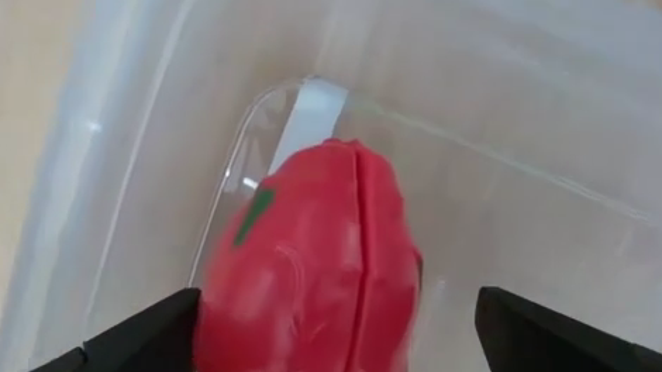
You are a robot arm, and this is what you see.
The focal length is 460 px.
sideways move to the tupperware located at [524, 72] - 5 cm to the right
wrist image vertical delta from the gripper axis to the tupperware located at [524, 72] - 5 cm up
distance from camera to the tupperware located at [524, 72] - 12 cm
